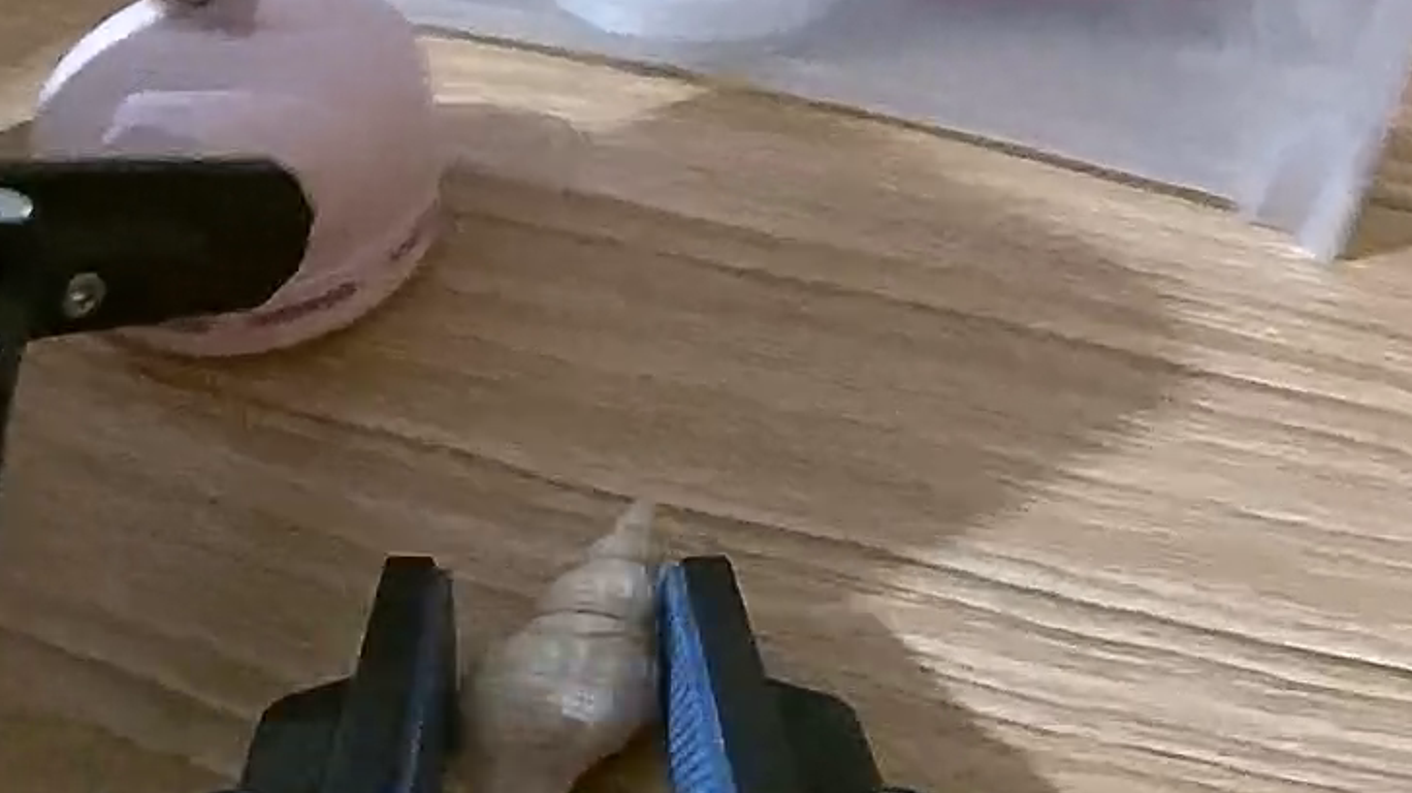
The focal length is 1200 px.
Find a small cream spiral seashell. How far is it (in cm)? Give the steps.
Location: (555, 704)
Edge pixels: (516, 631), (633, 738)
Size in pixels = sqrt((633 - 516)**2 + (738 - 631)**2) = 159 px
Real size ~ 1.7 cm
Distance = focal length * real size / size in pixels = 1200 * 1.7 / 159 = 12.8 cm
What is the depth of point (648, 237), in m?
0.19
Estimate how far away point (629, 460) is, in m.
0.15
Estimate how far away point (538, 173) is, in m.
0.20
